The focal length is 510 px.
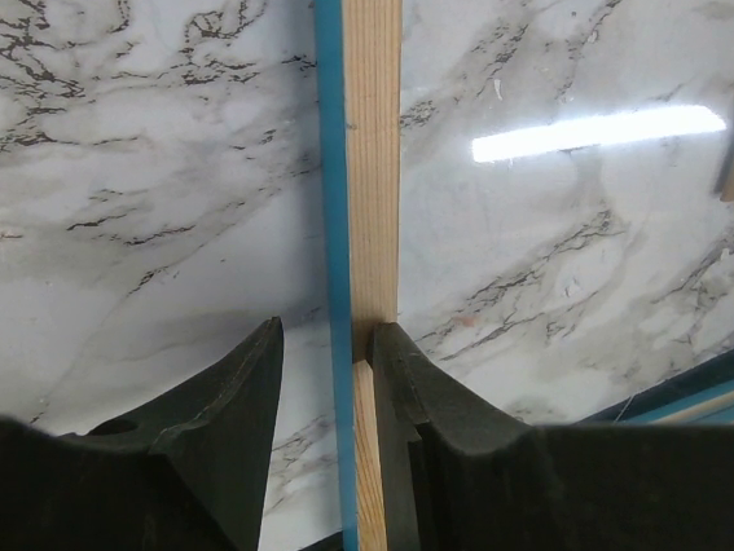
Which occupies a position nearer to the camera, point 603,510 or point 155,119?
point 603,510

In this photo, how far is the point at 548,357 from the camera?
0.224 m

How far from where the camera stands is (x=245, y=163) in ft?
0.433

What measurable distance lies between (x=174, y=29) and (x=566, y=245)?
0.153m

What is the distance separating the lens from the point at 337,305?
0.512 feet

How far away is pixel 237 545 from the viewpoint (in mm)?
89

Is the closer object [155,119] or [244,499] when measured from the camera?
[244,499]

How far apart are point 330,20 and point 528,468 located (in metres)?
0.110

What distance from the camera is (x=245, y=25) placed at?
117mm

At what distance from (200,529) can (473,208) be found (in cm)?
13.0

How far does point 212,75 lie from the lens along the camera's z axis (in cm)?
11.9

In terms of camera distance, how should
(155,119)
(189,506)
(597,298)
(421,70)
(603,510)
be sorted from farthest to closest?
(597,298)
(421,70)
(155,119)
(189,506)
(603,510)

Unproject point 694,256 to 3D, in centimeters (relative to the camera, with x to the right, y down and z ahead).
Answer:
(14.9, -0.9, 23.3)

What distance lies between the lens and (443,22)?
0.136 metres

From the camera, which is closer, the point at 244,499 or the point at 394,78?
the point at 244,499

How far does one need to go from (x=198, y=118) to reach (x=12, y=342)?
0.076 m

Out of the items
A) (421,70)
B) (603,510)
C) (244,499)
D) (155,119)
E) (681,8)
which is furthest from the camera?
(681,8)

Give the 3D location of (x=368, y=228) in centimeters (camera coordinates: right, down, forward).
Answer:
(0.0, -1.3, 13.5)

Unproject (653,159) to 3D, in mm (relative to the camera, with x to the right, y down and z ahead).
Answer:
(109, -44, 193)

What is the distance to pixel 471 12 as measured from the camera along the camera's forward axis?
0.453 ft

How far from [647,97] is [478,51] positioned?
75mm

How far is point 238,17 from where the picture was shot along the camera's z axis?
11.6cm

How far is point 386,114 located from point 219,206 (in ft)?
0.164
